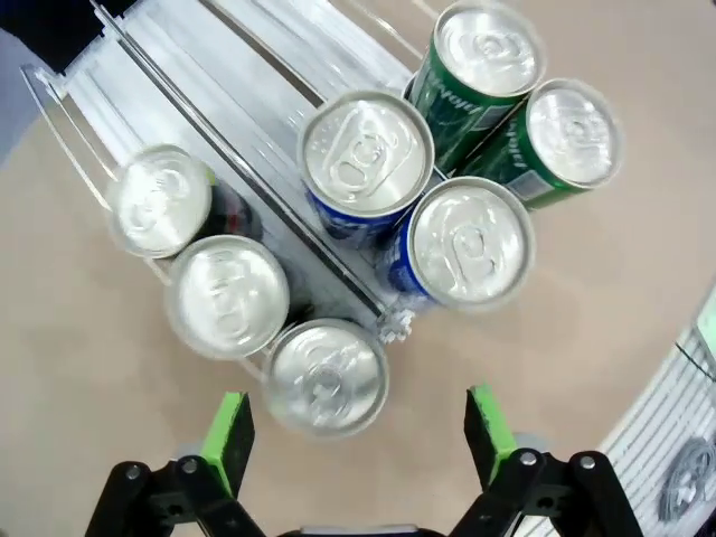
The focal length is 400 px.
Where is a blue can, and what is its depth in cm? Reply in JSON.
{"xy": [366, 151], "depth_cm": 14.7}
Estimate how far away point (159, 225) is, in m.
0.161
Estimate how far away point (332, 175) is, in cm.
14.7
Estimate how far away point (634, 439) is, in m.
0.438
